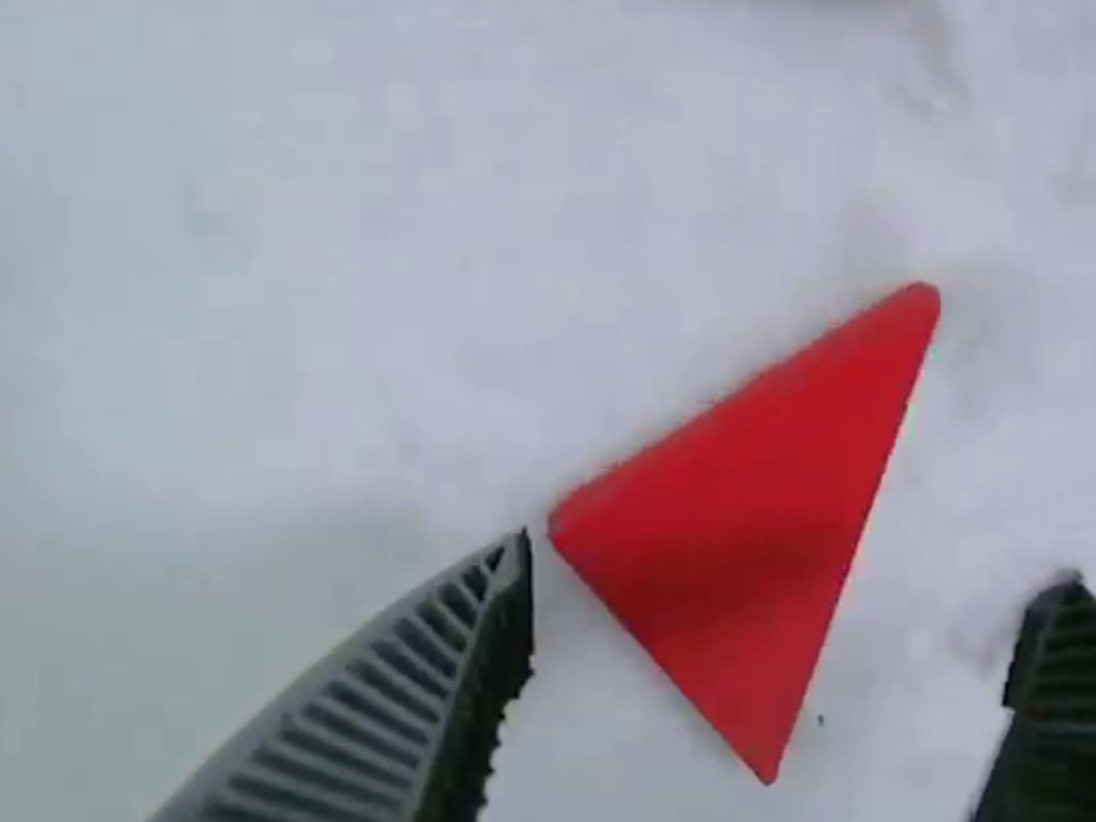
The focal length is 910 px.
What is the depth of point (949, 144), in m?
0.133
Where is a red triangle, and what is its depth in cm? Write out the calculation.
Pixel: (695, 586)
Edge pixels: (634, 458), (859, 538)
Span in pixels = √((859 − 634)² + (538 − 458)²) = 239 px
Physical span ≈ 4.1 cm
Distance = focal length × physical span / span in pixels = 910 × 4.1 / 239 = 15.6 cm
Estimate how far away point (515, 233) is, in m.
0.132
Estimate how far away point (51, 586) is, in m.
0.151
